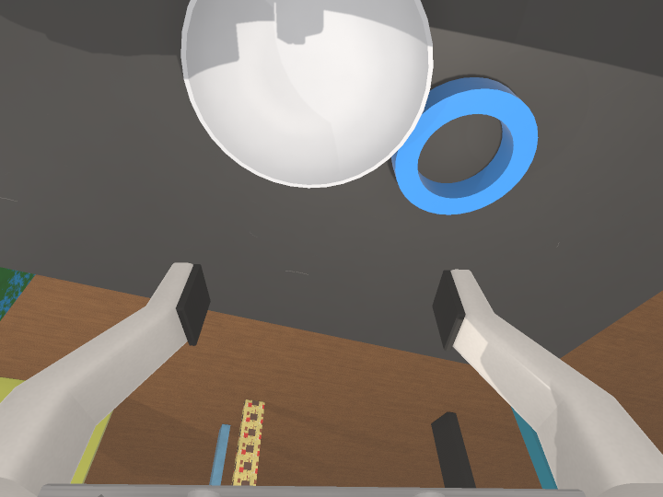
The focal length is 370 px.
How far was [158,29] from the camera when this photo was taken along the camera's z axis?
254 mm

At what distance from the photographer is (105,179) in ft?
1.09

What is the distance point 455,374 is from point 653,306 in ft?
3.42

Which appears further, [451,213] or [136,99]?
[451,213]

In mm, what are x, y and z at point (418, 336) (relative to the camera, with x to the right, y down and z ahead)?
(120, 122, 514)

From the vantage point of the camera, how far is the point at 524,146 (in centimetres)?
29.5

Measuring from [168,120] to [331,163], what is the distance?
0.444 feet

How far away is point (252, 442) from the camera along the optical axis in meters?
2.21

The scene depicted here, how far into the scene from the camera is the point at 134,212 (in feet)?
1.17

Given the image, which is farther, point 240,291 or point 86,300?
point 86,300

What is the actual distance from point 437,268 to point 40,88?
39.4 cm

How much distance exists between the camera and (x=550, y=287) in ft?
1.48

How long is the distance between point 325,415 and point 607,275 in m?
2.44

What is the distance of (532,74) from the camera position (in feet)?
0.92

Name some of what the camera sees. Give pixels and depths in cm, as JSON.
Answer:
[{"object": "bowl", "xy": [308, 83], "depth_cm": 27.7}]

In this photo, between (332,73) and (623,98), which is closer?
(332,73)

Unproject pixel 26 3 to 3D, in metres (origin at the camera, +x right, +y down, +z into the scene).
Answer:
(-0.199, -0.160, 0.242)

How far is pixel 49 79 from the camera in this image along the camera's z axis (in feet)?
0.90
